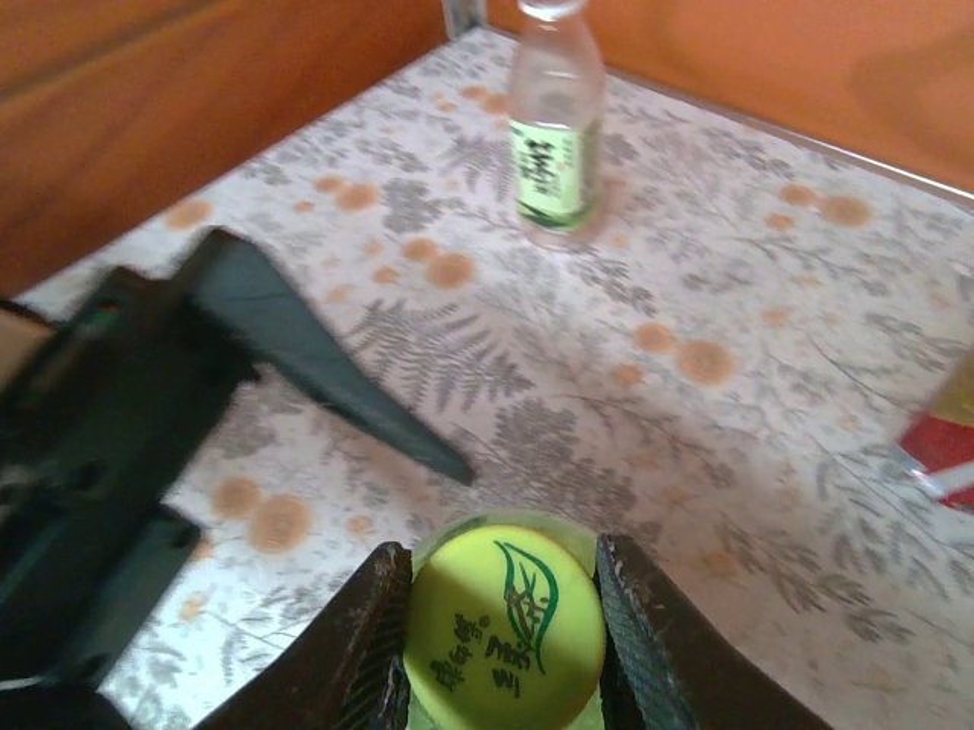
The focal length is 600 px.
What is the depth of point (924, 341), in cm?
40.3
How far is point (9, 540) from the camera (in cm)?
13.8
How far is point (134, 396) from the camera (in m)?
0.140
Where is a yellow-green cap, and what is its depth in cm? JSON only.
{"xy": [506, 630], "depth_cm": 8.0}
